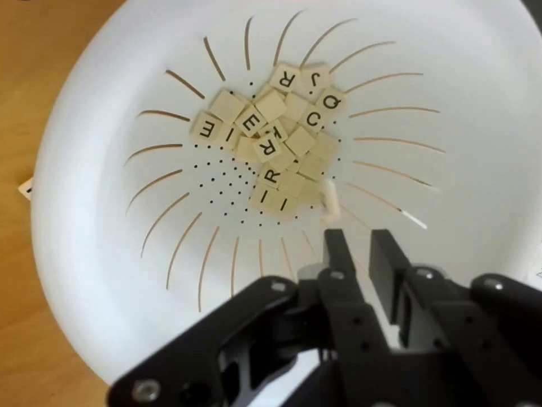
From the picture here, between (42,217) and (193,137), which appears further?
(193,137)

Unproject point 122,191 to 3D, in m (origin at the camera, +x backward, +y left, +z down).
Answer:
(-0.201, 0.071, -0.006)

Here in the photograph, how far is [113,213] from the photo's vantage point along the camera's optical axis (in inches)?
7.66

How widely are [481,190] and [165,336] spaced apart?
213 mm

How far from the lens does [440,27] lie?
0.694 ft

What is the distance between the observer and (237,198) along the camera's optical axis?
13.38 inches

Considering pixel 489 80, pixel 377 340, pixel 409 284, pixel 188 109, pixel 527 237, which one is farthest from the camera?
pixel 188 109

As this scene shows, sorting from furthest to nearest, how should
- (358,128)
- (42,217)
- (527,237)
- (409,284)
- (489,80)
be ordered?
1. (358,128)
2. (527,237)
3. (489,80)
4. (42,217)
5. (409,284)

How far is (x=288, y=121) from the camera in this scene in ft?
1.058

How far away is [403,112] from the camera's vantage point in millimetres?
290

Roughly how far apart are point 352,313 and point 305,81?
234 mm

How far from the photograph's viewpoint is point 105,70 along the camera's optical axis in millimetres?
152

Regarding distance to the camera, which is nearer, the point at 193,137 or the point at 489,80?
the point at 489,80

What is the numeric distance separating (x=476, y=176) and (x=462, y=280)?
70 mm

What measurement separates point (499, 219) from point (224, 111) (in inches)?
7.87

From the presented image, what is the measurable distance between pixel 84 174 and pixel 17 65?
6.78 inches

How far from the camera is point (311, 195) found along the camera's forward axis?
1.159 ft

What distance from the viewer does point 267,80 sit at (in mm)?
303

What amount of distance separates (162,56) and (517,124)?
0.188 m

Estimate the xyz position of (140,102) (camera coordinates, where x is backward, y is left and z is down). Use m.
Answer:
(-0.171, 0.053, -0.041)

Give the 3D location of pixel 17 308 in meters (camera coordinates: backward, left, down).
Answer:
(-0.353, 0.211, 0.088)

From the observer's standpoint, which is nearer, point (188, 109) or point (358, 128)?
point (188, 109)

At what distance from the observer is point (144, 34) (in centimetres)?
15.2
